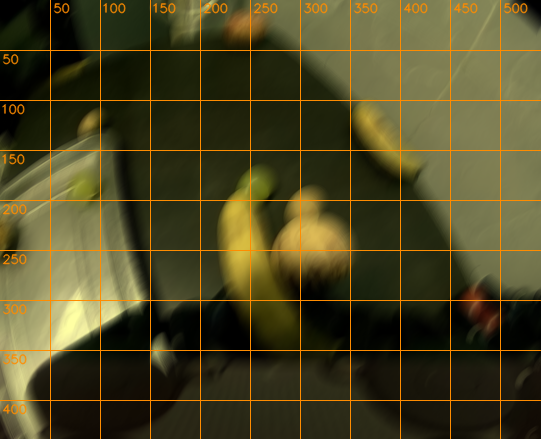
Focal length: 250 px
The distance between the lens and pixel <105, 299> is 153 millimetres.
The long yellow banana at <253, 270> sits 146 millimetres from the camera.
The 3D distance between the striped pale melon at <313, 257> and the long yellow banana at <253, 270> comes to 36 millimetres.
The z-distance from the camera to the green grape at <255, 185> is 185 millimetres.
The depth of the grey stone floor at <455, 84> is 152 millimetres.
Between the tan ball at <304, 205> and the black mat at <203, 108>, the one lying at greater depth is the black mat.
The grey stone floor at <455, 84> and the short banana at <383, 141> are 102 millimetres apart.
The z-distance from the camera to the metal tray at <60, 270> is 154 millimetres.
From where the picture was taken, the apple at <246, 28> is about 280 millimetres away.
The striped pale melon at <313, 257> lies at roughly 137 millimetres from the camera.
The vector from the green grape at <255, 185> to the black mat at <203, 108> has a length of 135 millimetres.
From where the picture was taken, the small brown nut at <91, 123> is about 193 millimetres away.
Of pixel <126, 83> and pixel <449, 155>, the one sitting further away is pixel <126, 83>.
